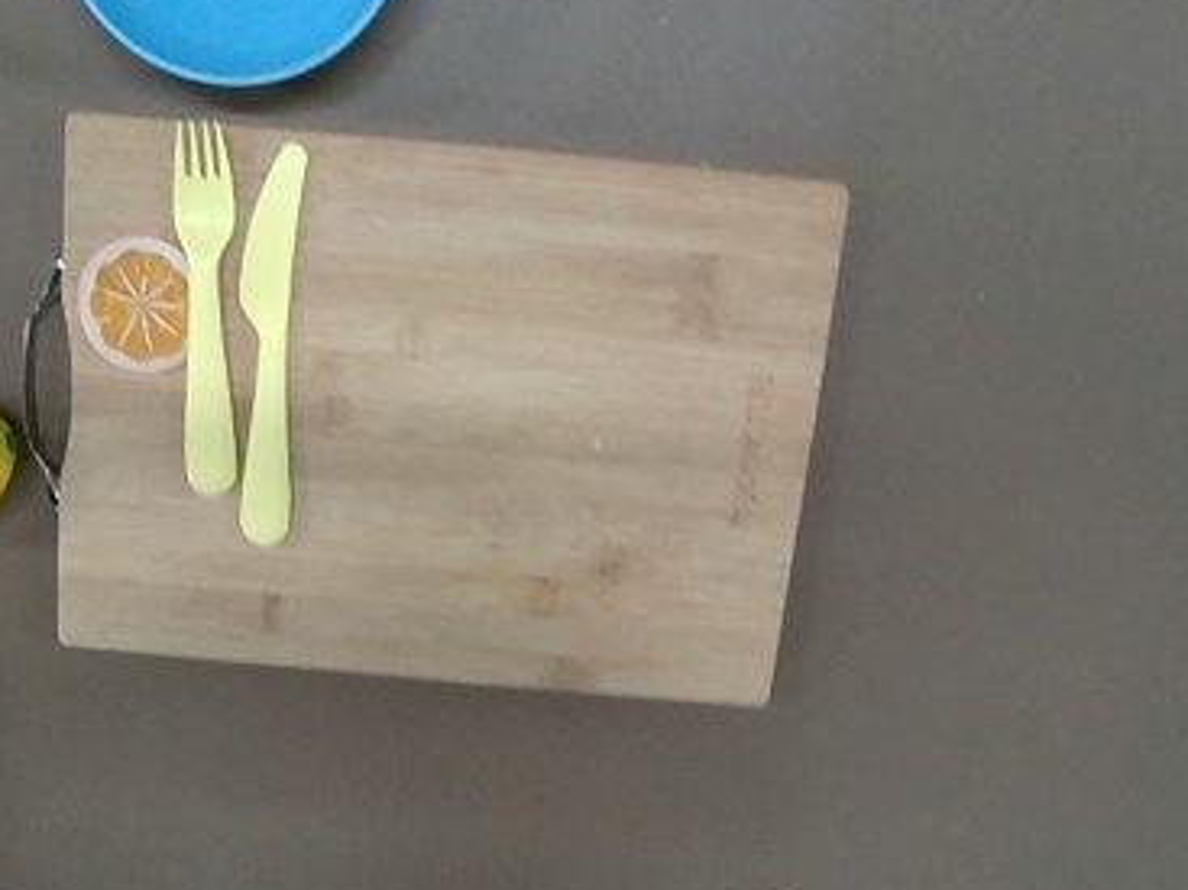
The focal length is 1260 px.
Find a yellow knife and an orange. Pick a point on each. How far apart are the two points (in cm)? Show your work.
Yellow knife: pixel (270, 241), depth: about 53.0 cm
Orange: pixel (134, 283), depth: about 53.5 cm
Gap across the image: about 6.1 cm
Depth gap = 53.5 - 53.0 = 0.5 cm
Distance = sqrt(gap across the image^2 + depth gap^2) = sqrt(6.1^2 + 0.5^2) = 6.1 cm
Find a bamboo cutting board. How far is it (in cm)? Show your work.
Position in the image: (558, 354)
Edge pixels: (73, 377), (808, 446)
Size in the image = sqrt((808 - 73)^2 + (446 - 377)^2) = 738 px
Real size: about 32.3 cm
Distance = focal length * real size / size in the image = 1260 * 32.3 / 738 = 55.1 cm
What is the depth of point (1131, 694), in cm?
59.2
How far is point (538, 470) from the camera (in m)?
0.56
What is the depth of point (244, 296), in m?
0.54
